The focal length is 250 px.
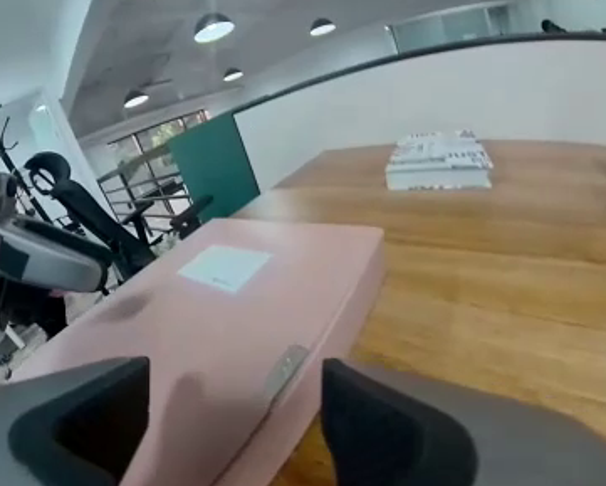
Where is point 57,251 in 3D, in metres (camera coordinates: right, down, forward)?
(-0.157, 0.007, 0.116)

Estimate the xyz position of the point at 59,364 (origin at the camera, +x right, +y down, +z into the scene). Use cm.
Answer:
(-16.1, 8.9, 11.3)

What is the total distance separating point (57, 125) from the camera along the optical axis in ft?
6.20

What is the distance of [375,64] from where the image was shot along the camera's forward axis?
59.5cm

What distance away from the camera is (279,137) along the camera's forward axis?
864mm

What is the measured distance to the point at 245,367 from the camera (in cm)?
14.0

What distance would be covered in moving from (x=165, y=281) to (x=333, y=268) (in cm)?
16.6

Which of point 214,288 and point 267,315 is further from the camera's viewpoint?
point 214,288

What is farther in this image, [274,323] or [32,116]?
[32,116]

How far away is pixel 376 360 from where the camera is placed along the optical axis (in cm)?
19.3

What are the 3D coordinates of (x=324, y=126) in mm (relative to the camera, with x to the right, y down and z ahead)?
(79, -358, 764)

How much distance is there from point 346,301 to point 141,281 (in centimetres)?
21.5

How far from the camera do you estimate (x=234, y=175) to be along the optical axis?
1102mm

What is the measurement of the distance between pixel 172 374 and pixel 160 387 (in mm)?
12

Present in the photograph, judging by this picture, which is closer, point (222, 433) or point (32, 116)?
point (222, 433)

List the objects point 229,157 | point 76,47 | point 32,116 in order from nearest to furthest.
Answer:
point 229,157 < point 76,47 < point 32,116

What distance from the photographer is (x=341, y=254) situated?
21.6cm

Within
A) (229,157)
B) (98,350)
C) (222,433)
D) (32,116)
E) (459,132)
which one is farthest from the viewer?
(32,116)

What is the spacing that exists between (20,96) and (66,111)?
0.74 m

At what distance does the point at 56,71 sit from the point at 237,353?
3.64 m

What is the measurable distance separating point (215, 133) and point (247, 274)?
99.4 cm

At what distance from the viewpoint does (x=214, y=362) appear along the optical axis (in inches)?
5.70

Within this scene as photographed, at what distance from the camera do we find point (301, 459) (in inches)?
5.46
